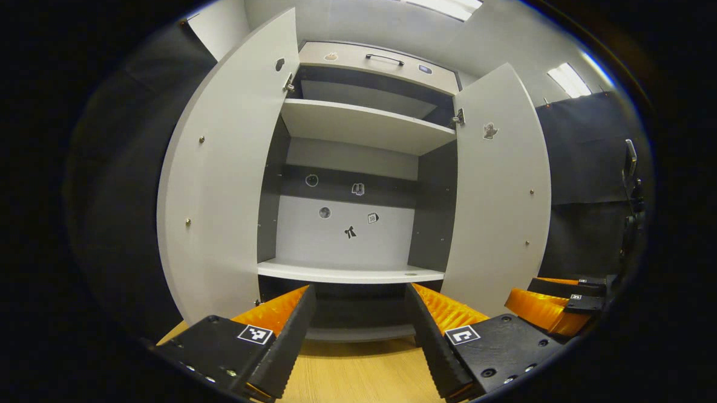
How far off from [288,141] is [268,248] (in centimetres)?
38.5

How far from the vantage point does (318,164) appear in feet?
2.09

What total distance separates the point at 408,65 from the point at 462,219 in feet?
1.63

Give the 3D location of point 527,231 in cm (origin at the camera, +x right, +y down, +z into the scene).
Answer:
(26.9, 5.3, 21.7)

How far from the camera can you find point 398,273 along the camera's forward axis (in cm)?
47.6

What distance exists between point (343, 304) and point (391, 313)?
16.0 centimetres

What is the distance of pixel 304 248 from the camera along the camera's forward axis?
0.63 m

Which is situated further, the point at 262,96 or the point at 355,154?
the point at 355,154

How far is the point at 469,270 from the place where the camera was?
34.1 cm

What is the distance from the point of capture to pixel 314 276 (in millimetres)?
361

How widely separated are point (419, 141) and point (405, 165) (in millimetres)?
164

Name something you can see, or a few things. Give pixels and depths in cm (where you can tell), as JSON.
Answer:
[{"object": "wooden floor", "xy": [356, 382]}, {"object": "shoe cabinet", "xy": [350, 225], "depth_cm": 65.7}, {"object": "drawer", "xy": [373, 62], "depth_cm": 38.5}]

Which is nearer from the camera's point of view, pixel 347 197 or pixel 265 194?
pixel 265 194

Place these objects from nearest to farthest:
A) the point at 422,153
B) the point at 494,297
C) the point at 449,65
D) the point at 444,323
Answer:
the point at 444,323, the point at 494,297, the point at 449,65, the point at 422,153

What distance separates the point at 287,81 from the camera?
32.1 cm

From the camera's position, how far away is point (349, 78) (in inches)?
16.68

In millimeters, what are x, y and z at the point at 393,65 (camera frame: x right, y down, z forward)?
(90, -420, 396)

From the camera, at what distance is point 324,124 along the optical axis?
47.1 cm
